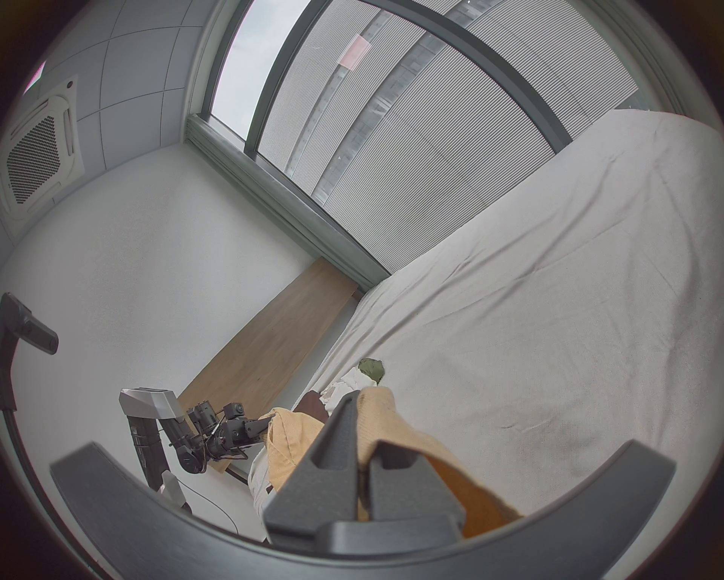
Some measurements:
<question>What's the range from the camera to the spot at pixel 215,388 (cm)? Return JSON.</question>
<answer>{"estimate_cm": 77.7}</answer>
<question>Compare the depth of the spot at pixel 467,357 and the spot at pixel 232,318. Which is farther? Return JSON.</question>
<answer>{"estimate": "spot at pixel 232,318"}</answer>
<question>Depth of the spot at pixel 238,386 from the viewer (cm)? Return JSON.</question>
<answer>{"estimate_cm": 84.2}</answer>
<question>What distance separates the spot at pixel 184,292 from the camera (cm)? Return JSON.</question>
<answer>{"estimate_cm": 91.6}</answer>
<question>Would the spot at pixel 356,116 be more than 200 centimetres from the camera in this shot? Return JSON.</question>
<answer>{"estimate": false}</answer>
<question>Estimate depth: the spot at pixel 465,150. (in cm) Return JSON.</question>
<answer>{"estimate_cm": 82.6}</answer>
